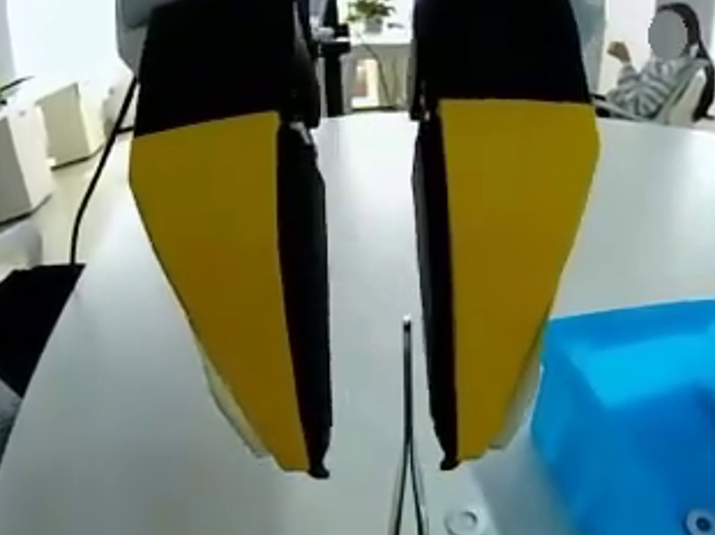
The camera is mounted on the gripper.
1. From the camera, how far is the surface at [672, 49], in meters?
It's about 1.511 m away.
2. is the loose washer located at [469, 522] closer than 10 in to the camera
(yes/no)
yes
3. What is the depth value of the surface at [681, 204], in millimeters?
The camera is 410 mm from the surface at [681, 204].
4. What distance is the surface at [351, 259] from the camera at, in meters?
Its depth is about 0.320 m.
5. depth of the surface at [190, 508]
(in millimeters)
165 mm.
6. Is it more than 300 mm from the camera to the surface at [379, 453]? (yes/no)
no
